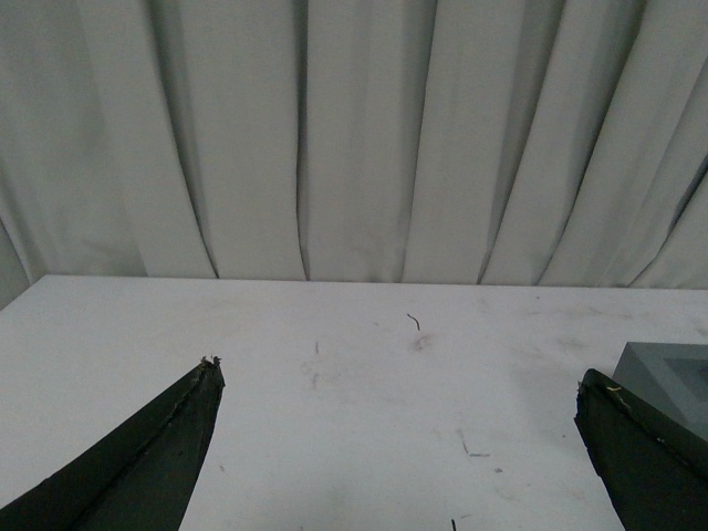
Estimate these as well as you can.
<question>The surface at (587, 294) or the surface at (587, 175), farther from camera?</question>
<answer>The surface at (587, 294).</answer>
<question>what is distance of the surface at (266, 479) to the camera</question>
<answer>About 36 cm.</answer>
<question>Give the depth of the surface at (224, 356) relative to the camera.</question>
<answer>About 42 cm.</answer>
<question>If you measured from the camera, would the surface at (77, 426) or the surface at (510, 104) be closer?</question>
<answer>The surface at (77, 426).</answer>
<question>What's the distance to the surface at (446, 86) from the camera position?</question>
<answer>About 45 cm.</answer>
